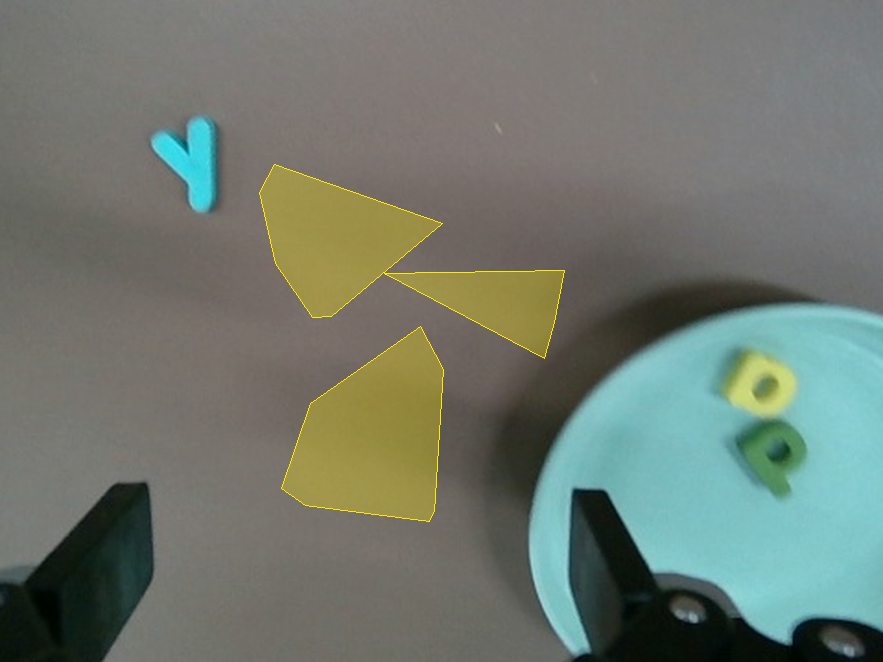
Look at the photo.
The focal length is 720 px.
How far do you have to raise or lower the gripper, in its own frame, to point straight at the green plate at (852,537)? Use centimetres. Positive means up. -9
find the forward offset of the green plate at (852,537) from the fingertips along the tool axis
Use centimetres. 14
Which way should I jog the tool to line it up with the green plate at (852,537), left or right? right
